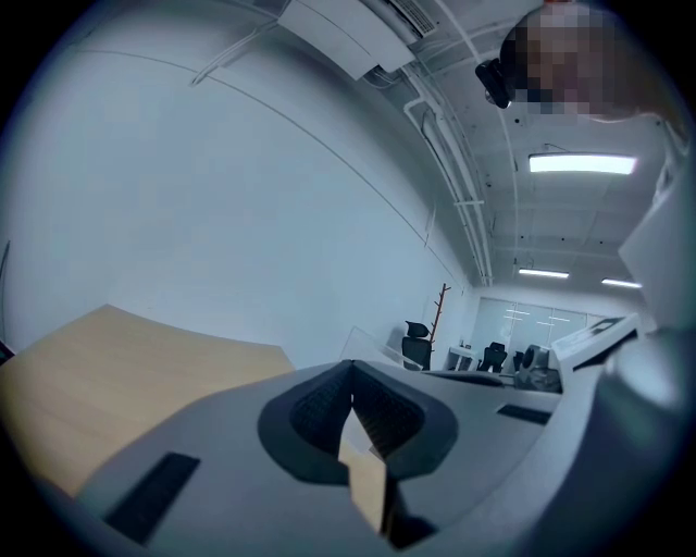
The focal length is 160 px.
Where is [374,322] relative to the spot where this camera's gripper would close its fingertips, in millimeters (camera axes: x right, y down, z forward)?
(246, 363, 1367)

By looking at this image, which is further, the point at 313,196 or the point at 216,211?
the point at 313,196

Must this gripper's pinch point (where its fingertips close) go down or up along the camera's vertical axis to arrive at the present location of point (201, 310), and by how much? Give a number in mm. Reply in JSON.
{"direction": "down", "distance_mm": 110}

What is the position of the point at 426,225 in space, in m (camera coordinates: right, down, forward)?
(1.024, -0.672, 1.935)

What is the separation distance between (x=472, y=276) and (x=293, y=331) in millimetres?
4843

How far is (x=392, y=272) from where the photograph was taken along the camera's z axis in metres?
1.553

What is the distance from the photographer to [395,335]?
1728 millimetres

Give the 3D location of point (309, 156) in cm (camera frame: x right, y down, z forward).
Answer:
(-24.5, -79.1, 90.6)

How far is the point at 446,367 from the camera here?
3.447 m

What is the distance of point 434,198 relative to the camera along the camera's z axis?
2.046 m

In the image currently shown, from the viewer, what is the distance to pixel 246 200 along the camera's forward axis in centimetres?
72.7

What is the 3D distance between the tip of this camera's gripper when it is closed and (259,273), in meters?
0.874

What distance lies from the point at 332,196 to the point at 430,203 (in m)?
1.577

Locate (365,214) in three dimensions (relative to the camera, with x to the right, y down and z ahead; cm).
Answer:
(15.0, -50.7, 126.3)

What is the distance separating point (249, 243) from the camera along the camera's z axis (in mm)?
778

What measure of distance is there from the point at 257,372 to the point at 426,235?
2.178 meters

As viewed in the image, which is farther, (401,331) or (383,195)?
(401,331)

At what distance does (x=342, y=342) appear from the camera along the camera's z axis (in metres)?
1.256

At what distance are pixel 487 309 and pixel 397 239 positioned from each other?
14.658ft

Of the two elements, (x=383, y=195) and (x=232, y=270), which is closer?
(x=232, y=270)

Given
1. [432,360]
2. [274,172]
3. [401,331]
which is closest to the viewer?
[274,172]

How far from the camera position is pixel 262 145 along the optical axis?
27.93 inches

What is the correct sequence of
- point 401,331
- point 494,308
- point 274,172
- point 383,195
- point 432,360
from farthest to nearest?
point 494,308 > point 432,360 > point 401,331 > point 383,195 > point 274,172

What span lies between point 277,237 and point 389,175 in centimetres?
122.7

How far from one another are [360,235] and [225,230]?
910 millimetres

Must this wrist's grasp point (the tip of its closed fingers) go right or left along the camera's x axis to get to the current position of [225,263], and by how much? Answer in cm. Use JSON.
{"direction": "left", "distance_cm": 61.8}

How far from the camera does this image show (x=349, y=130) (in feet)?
3.492
